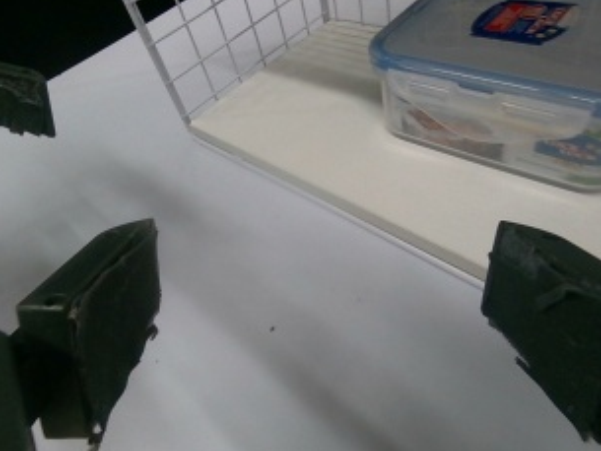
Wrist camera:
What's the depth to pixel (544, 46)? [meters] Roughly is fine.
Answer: ~0.18 meters
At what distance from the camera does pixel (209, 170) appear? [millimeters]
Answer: ~279 millimeters
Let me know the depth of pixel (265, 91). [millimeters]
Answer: ~301 millimeters
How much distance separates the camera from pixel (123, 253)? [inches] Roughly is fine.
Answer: ~3 inches
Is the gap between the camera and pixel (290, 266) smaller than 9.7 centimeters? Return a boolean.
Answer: false
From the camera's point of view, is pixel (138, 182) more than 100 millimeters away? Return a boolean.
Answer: true
